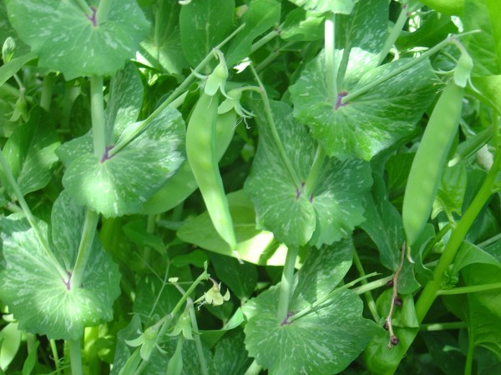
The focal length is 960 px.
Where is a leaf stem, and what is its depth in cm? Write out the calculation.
Location: (174, 95)
Endpoints: (112, 155), (244, 23)
Size in pixels = sqrt((244 - 112)^2 + (155 - 23)^2) = 187 px
Actual size: about 8.2 cm
Distance from the camera = focal length * actual size / size in pixels = 960 * 8.2 / 187 = 42.1 cm
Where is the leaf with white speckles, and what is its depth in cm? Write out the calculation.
Location: (291, 198)
Endpoints: (255, 110), (341, 237)
Size in pixels = sqrt((341 - 255)^2 + (237 - 110)^2) = 153 px
Actual size: about 7.1 cm
Distance from the camera = focal length * actual size / size in pixels = 960 * 7.1 / 153 = 44.5 cm
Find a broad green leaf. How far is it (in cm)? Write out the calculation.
Location: (366, 108)
Endpoints: (295, 115), (432, 95)
Size in pixels = sqrt((432 - 295)^2 + (115 - 95)^2) = 138 px
Actual size: about 6.1 cm
Distance from the camera = focal length * actual size / size in pixels = 960 * 6.1 / 138 = 42.4 cm
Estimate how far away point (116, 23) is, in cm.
41.1
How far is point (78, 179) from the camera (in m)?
0.417
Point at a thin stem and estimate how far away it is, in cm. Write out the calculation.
Location: (402, 67)
Endpoints: (341, 101), (474, 31)
Size in pixels = sqrt((474 - 341)^2 + (101 - 31)^2) = 150 px
Actual size: about 6.3 cm
Distance from the camera = focal length * actual size / size in pixels = 960 * 6.3 / 150 = 40.3 cm
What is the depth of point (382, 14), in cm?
44.3
